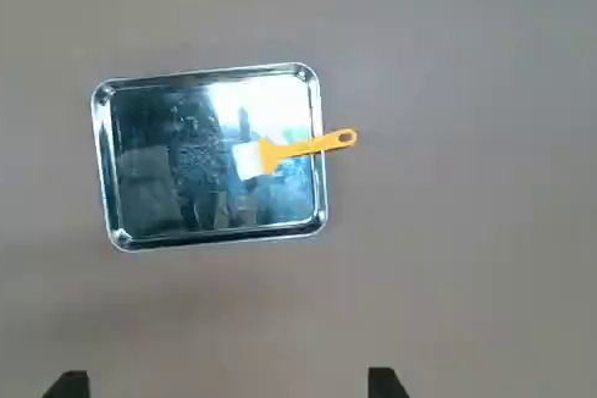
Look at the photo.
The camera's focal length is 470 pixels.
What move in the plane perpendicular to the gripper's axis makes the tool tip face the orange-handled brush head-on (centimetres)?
4.1 right, 7.4 up
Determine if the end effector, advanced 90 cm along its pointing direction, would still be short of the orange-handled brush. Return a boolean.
False
